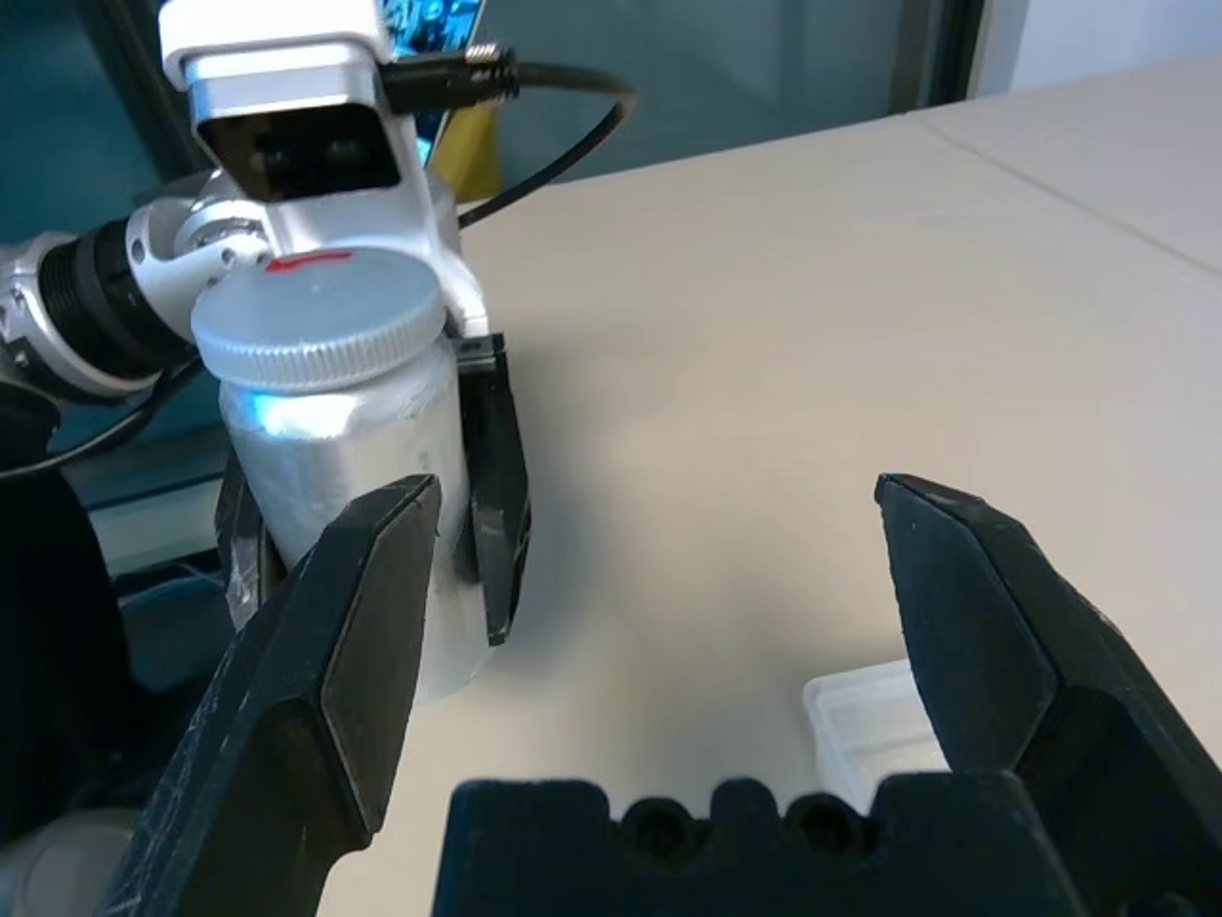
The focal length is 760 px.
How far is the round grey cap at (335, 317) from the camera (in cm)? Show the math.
True size ~ 5.0 cm
Endpoints: (197, 343), (441, 299)
Size in pixels = sqrt((441 - 197)**2 + (343 - 299)**2) = 248 px
Distance = focal length * true size / size in pixels = 760 * 5.0 / 248 = 15.3 cm
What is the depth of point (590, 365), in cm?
47.8
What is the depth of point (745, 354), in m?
0.468
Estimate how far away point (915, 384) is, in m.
0.423
